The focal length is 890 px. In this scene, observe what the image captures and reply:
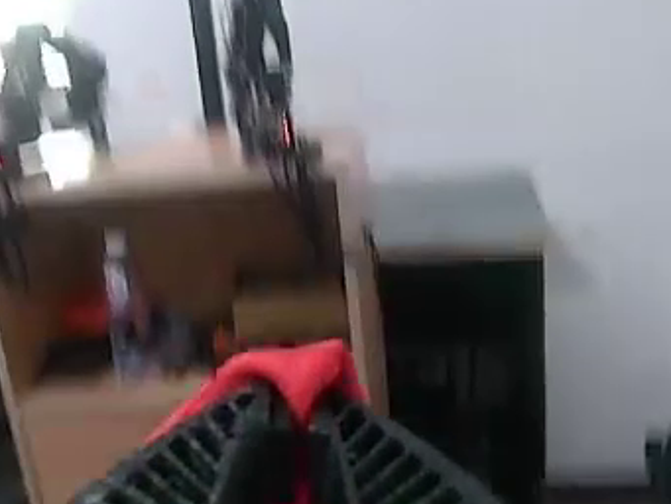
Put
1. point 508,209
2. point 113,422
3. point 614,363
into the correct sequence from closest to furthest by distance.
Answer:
point 113,422 < point 508,209 < point 614,363

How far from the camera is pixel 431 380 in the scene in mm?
1552

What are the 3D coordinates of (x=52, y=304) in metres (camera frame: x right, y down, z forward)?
(-0.432, 0.079, 1.370)

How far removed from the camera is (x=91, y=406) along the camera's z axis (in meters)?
1.276

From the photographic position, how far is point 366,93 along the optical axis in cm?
158.7

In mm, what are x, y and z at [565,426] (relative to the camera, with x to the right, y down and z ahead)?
(443, 335, 1719)

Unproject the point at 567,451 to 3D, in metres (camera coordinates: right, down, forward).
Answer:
(0.450, 0.388, 1.733)

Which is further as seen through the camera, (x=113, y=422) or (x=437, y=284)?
(x=437, y=284)

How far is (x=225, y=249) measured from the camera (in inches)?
53.36

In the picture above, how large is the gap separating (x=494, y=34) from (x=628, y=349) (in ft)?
2.037

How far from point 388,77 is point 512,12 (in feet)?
0.776

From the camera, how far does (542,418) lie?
156.0 cm

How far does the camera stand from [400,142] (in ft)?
5.267

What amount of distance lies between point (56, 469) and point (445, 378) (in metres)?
0.650

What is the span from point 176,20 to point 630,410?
3.614 feet

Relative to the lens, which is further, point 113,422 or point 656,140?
point 656,140

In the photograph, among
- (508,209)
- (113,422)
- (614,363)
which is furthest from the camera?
(614,363)

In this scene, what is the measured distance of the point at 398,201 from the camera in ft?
5.066

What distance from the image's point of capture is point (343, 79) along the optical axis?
158.5 cm

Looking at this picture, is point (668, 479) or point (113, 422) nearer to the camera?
point (113, 422)

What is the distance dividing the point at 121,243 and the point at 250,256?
202 mm

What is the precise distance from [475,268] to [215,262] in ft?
1.398

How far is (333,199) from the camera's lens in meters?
1.213
